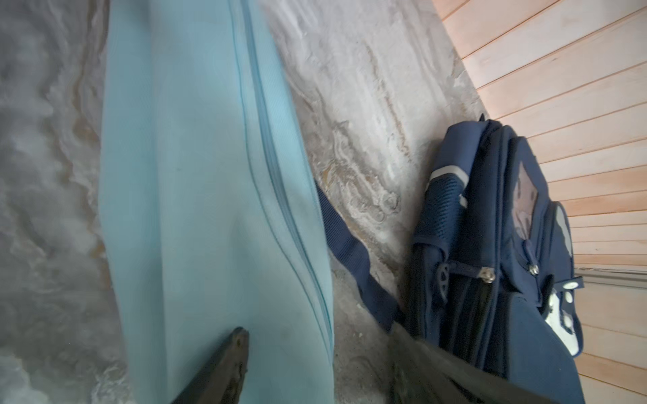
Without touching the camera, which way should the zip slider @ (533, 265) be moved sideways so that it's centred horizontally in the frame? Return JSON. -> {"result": "left"}
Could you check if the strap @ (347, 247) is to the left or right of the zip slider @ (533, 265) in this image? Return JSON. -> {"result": "left"}
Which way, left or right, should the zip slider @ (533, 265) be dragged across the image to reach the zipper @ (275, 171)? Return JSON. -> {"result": "left"}
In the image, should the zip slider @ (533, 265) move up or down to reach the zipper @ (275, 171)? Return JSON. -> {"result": "up"}
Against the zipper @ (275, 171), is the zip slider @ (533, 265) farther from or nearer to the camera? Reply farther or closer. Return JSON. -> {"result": "farther"}
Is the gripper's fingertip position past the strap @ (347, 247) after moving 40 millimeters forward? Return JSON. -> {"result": false}
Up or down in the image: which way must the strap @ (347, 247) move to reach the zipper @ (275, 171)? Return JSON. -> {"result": "up"}
